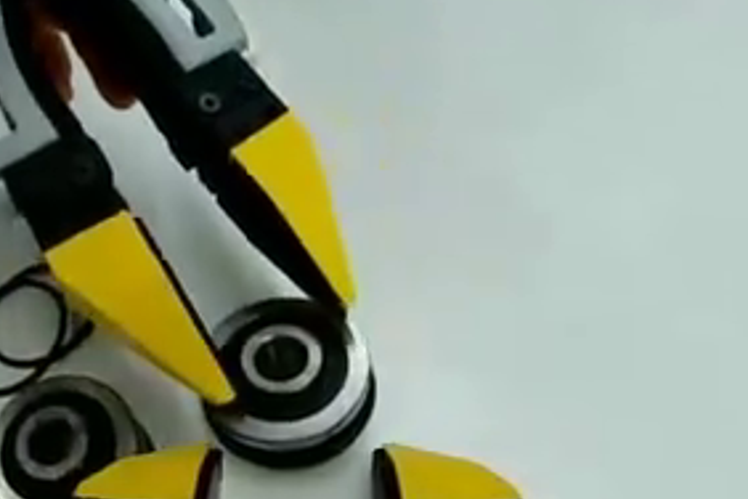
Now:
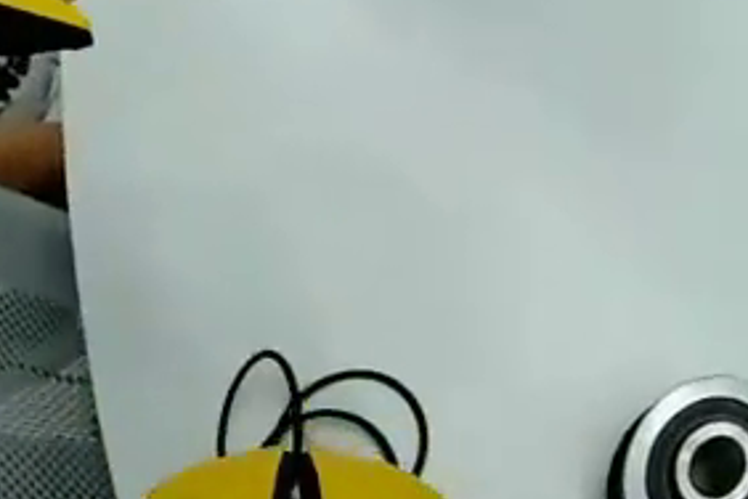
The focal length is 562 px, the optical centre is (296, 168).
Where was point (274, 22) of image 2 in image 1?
hidden
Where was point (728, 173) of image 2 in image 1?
[417, 188]
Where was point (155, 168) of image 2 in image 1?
hidden
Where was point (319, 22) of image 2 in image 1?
hidden
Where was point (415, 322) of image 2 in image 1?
hidden
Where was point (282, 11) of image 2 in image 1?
hidden
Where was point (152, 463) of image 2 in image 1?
out of view
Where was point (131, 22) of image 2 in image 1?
hidden
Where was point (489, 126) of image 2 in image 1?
hidden
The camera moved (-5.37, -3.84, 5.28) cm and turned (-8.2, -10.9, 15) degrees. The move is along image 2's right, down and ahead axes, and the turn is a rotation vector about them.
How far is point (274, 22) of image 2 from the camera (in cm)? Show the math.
Same point in image 1: hidden, so can't triangulate
Estimated depth ≈ 28.3 cm
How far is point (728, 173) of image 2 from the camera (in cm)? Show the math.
Same point in image 1: (417, 188)
Lens distortion: too large to triangulate
Estimated depth ≈ 13.3 cm
